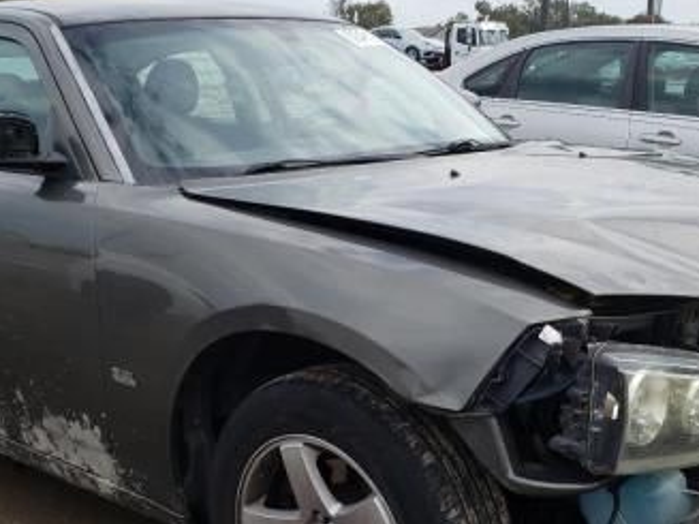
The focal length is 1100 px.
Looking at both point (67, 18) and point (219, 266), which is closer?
point (219, 266)

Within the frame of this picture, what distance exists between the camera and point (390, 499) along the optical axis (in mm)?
2307

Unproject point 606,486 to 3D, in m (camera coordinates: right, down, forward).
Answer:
(0.53, 0.47, 2.28)

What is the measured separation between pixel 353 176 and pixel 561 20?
16.6 m

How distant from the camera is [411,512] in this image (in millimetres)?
2262

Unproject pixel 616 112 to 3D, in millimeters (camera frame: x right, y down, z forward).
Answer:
(1644, -914, 6962)

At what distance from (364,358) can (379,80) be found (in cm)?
170

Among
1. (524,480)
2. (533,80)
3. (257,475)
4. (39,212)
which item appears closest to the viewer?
(524,480)

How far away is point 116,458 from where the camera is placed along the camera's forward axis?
9.84ft

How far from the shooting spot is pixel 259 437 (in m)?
2.55

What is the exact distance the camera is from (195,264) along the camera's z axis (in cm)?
267

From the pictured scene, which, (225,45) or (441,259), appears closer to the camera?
(441,259)

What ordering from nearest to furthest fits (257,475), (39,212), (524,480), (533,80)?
(524,480) < (257,475) < (39,212) < (533,80)

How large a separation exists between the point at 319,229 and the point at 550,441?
29.5 inches

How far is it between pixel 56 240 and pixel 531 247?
1.35 m

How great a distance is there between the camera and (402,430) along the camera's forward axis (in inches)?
89.9

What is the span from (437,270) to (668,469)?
63 cm

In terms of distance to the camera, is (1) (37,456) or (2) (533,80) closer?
(1) (37,456)

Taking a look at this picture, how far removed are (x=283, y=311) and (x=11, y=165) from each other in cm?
105

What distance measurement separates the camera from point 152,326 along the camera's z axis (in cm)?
276

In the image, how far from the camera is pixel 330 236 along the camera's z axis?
2534 millimetres

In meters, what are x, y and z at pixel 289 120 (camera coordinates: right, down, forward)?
(-0.18, -0.42, 3.33)

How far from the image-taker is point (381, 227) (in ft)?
8.19
